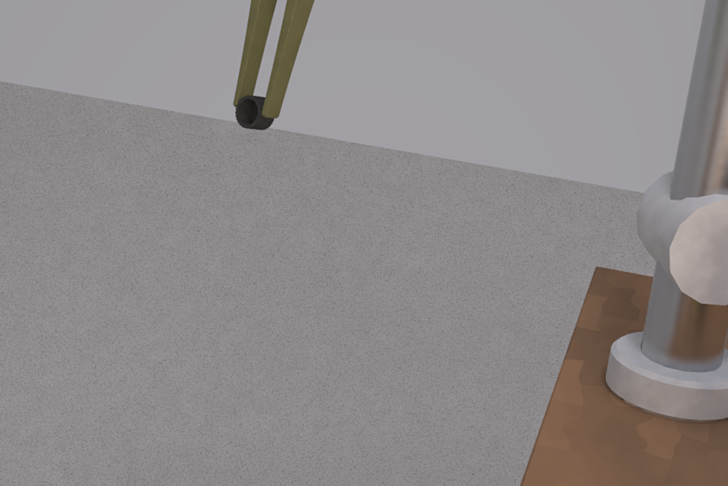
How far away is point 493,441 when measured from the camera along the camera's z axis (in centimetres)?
297.9

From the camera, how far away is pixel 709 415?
1108 millimetres

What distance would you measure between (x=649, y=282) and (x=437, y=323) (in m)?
2.19

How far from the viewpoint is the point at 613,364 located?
1.14m

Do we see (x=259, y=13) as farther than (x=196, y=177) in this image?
No

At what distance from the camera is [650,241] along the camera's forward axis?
1124 millimetres

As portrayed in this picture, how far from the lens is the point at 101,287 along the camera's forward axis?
359.5 centimetres

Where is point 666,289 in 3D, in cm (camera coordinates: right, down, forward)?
(24.6, 3.8, 111.2)

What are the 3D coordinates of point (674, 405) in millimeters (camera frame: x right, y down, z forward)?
(251, 131, 1104)

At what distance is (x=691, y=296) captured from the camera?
3.551 feet

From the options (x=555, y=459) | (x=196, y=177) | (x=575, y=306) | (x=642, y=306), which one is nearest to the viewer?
(x=555, y=459)

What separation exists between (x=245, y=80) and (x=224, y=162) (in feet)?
12.70

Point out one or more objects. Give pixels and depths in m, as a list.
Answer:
- cap [252,113]: 1.065 m

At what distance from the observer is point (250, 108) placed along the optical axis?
1.06 metres

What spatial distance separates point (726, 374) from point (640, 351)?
2.86 inches

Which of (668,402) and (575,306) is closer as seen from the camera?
(668,402)

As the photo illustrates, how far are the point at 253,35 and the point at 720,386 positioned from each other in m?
0.47

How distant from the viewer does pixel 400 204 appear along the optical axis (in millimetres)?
4636
